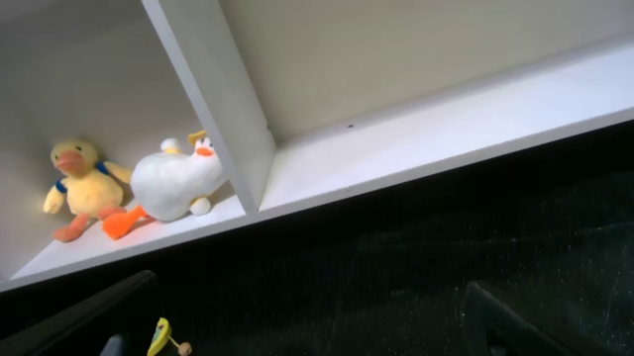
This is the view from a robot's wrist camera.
Does dragging the duck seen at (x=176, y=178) rightward take it away from the middle of the image? no
Looking through the wrist camera, on which side of the gripper would you find the duck: left or right? left
From the wrist camera's view, if the gripper slides left, is it moving away from or toward the plush duckling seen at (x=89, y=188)? toward
Is the right half of the image free of the plush duckling? yes
